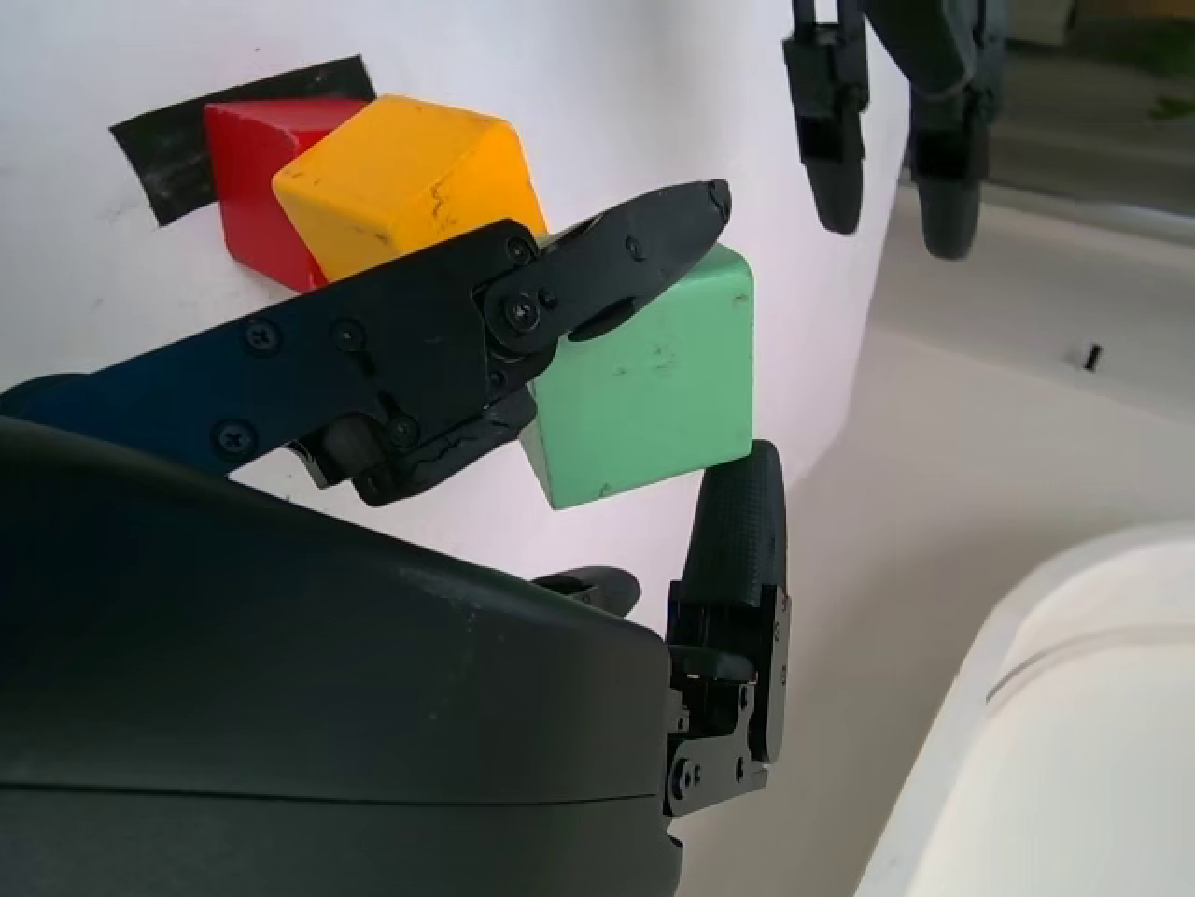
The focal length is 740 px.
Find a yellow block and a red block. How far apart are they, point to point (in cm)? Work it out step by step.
Yellow block: pixel (407, 176), depth ≈ 16.8 cm
Red block: pixel (254, 139), depth ≈ 19.8 cm
Offset in the image plane ≈ 5.5 cm
Depth offset = 19.8 - 16.8 = 3.0 cm
Total distance = sqrt(offset in the image plane^2 + depth offset^2) = sqrt(5.5^2 + 3.0^2) = 6.3 cm
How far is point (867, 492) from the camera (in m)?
0.924
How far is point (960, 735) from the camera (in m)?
0.640
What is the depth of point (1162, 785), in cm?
73.5
